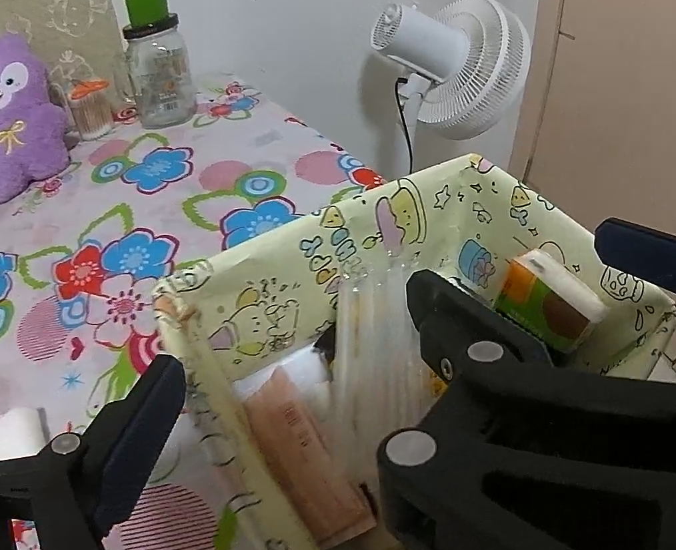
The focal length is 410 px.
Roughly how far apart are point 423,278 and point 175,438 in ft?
0.600

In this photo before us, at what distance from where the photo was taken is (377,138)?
91.2 cm

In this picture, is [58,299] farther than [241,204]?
No

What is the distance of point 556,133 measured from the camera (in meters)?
1.048

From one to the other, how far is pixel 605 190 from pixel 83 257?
4.027ft

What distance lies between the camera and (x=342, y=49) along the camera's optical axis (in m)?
0.709

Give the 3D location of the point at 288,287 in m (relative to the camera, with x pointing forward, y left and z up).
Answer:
(0.200, 0.024, -0.006)

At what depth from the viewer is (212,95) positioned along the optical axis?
0.538m

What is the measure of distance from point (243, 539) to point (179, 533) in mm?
35

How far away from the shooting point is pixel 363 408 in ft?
0.548

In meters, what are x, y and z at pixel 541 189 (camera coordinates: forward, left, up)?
(1.207, -0.669, 0.269)

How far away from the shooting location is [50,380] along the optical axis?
233mm

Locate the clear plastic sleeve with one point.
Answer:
[377, 351]

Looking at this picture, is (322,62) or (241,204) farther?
(322,62)

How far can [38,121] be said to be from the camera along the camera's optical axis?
1.236 ft

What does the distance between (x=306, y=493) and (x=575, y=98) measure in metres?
1.174

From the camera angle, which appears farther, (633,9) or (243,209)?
(633,9)

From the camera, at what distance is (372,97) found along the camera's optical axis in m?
0.827
